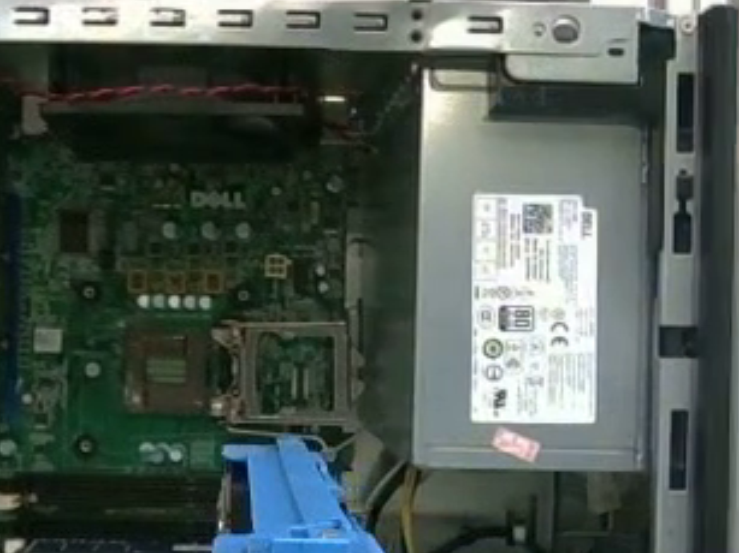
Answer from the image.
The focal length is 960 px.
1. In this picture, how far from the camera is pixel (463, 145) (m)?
I'd estimate 0.335 meters.
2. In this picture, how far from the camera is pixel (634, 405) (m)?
I'd estimate 0.336 meters.
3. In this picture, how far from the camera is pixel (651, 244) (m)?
I'd estimate 0.339 meters.
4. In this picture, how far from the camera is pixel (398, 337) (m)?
I'd estimate 0.363 meters.
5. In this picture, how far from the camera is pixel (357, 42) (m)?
I'd estimate 0.318 meters.
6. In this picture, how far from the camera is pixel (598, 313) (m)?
I'd estimate 0.337 meters.
